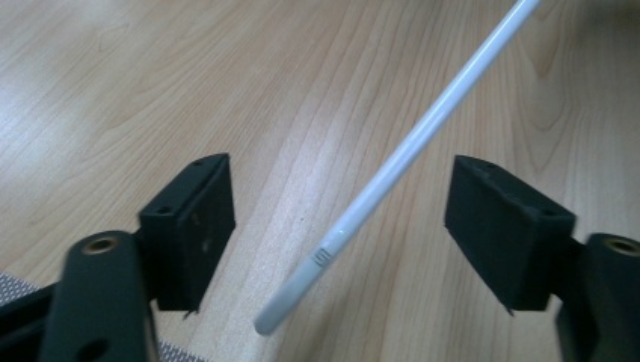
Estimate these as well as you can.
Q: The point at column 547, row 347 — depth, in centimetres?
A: I'd say 12.8 cm.
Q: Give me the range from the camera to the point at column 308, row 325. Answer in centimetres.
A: Somewhere near 13.6 cm.
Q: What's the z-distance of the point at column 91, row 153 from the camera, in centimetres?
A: Roughly 18.3 cm from the viewpoint.
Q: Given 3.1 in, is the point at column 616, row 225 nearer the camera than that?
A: No.
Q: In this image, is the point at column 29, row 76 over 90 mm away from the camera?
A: Yes.
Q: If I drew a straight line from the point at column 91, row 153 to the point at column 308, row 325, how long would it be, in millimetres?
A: It comes to 153 mm.
